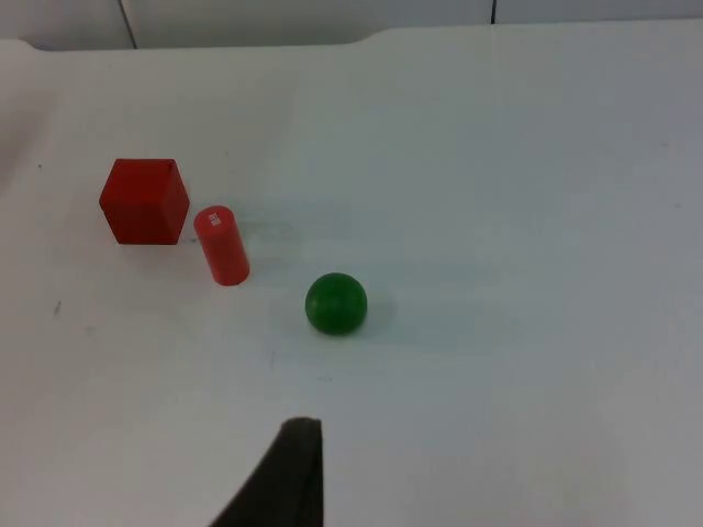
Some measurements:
(1) For a 10 centimeters opening, is the ball at (335, 304) narrow enough? Answer yes or no.
Solution: Yes
(2) Teleop here, how wide is the cylinder at (222, 245) so I can set the jaws? Give it in cm.
Solution: 2.7 centimeters
(3) How far away from the viewer does the cube at (144, 200) sit? Give it in cm.
Solution: 50.5 centimeters
